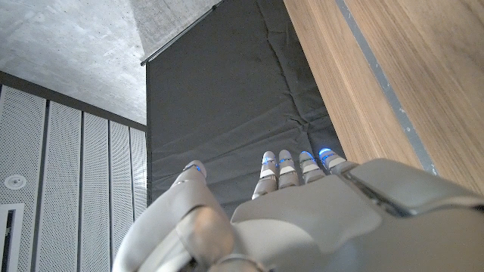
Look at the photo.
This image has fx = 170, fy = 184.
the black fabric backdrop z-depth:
753mm
